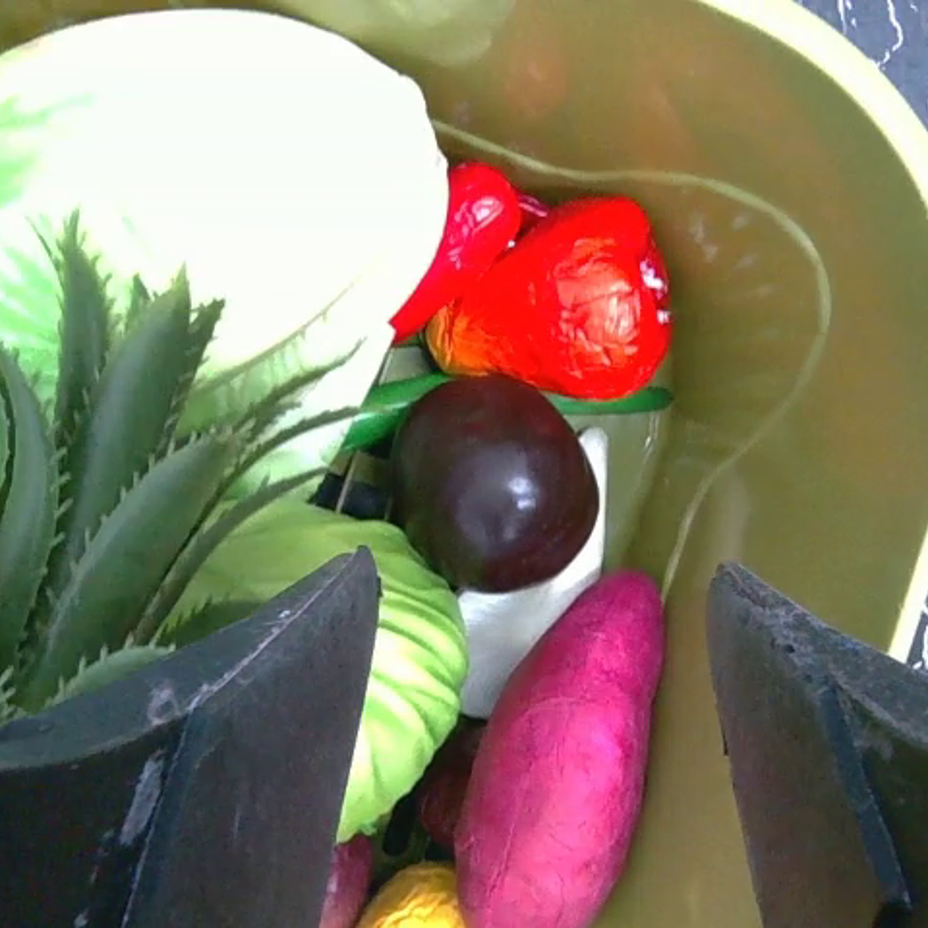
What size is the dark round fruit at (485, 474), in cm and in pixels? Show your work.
True span ~ 6.4 cm
Edge pixels: (441, 385), (539, 581)
Apparent span = sqrt((539 - 441)**2 + (581 - 385)**2) = 219 px
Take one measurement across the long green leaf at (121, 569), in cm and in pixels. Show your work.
True span ~ 1.4 cm
Edge pixels: (85, 546), (153, 590)
Apparent span = sqrt((153 - 85)**2 + (590 - 546)**2) = 81 px
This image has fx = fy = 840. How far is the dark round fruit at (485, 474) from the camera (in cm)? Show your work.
Depth = focal length * true span / apparent span = 840 * 6.4 / 219 = 24.5 cm
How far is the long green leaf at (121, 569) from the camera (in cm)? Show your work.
Depth = focal length * true span / apparent span = 840 * 1.4 / 81 = 14.5 cm
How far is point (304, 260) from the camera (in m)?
0.184
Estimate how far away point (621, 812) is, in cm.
21.9
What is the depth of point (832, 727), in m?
0.081
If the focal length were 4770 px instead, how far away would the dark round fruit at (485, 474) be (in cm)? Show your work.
Depth = focal length * true span / apparent span = 4770 * 6.4 / 219 = 139.4 cm
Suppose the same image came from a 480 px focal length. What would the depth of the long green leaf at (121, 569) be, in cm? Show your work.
Depth = focal length * true span / apparent span = 480 * 1.4 / 81 = 8.3 cm
